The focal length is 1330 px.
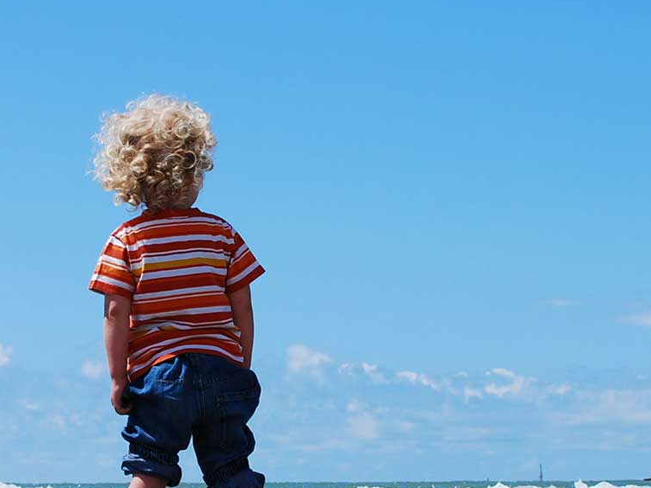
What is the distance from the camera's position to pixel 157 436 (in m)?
5.00

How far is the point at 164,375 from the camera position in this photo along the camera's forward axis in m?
5.01

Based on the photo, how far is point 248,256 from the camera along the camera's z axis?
529 cm

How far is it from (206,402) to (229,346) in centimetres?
24

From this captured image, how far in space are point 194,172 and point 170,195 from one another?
131mm

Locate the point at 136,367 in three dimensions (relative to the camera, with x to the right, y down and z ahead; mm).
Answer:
(-730, 477, 5084)

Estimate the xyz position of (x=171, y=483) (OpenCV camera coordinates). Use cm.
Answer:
(-59, 92, 504)

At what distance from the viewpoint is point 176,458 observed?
507cm

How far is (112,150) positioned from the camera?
526 centimetres

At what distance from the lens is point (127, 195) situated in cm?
524

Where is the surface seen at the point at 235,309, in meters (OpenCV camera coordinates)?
(-0.36, 0.26, 5.23)

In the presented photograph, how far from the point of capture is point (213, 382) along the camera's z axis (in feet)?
16.6

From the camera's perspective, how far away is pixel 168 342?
16.6 ft

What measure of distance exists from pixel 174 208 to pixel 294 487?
219ft

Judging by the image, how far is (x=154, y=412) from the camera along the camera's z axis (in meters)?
5.00

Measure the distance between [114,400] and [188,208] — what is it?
82 cm
